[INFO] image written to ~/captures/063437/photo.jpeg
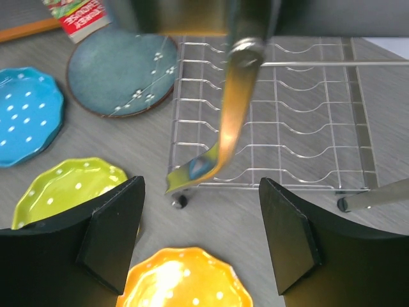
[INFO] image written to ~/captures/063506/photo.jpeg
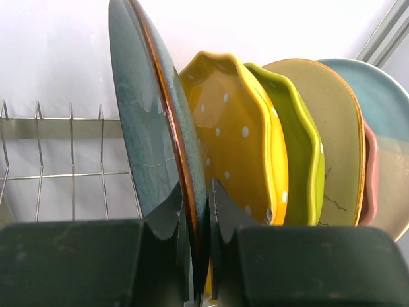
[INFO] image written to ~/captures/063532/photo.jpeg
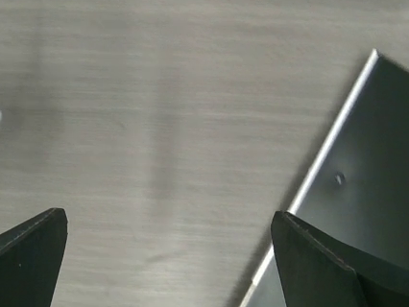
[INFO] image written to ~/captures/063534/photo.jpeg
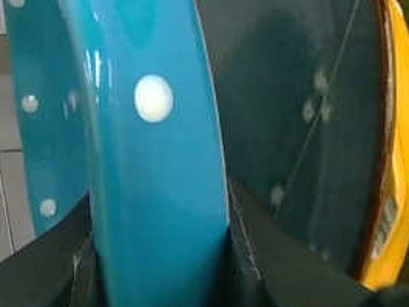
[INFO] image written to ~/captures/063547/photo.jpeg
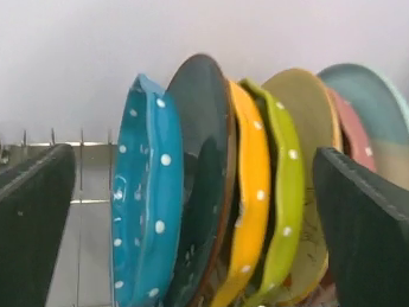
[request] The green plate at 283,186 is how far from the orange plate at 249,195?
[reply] 1.1 in
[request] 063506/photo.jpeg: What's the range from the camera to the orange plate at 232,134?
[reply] 7.0 in
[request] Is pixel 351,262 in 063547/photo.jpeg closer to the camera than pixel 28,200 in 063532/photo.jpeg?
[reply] yes
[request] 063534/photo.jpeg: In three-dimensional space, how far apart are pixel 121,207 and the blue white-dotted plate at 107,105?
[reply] 0.6 in
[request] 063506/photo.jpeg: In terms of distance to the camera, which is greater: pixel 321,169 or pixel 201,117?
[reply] pixel 201,117
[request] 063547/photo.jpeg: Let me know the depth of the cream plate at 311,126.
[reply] 14.0 in
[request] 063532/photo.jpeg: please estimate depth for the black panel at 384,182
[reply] 13.8 in
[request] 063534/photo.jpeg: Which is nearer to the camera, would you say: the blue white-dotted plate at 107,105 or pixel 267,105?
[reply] the blue white-dotted plate at 107,105
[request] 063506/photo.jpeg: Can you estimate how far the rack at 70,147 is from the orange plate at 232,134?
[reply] 9.3 in
